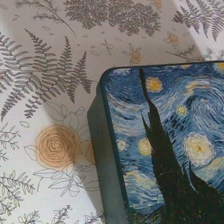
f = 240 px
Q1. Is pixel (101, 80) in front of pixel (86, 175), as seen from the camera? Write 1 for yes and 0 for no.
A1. 1

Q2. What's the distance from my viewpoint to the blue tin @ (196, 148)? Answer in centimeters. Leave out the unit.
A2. 17.0

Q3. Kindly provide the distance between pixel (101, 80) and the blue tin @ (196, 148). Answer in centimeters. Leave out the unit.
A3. 8.1

